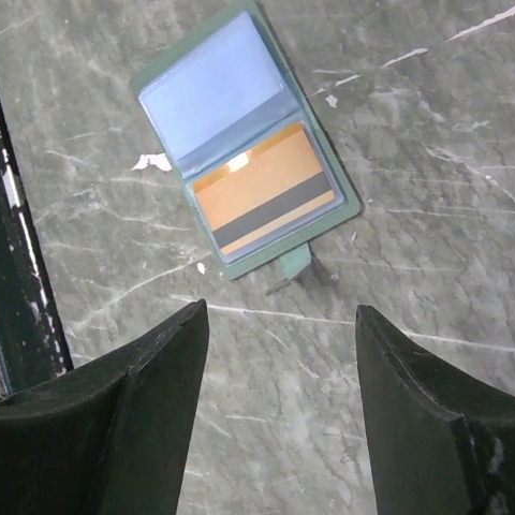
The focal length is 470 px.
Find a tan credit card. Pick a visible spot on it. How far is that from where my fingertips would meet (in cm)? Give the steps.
Where the fingertips would meet: at (279, 314), depth ≈ 14.9 cm
Tan credit card: at (267, 187), depth ≈ 29.9 cm
Ahead = object depth − fingertip depth = 29.9 − 14.9 = 15.0 cm
Right of the fingertips ≈ -1.3 cm
Down from the fingertips ≈ -6.2 cm
Straight-line distance = √(ahead² + right² + down²) = √(15.0² + (-1.3)² + (-6.2)²) = 16.3 cm
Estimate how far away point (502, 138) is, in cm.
26.5
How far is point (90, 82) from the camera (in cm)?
34.5
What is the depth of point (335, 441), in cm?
30.7
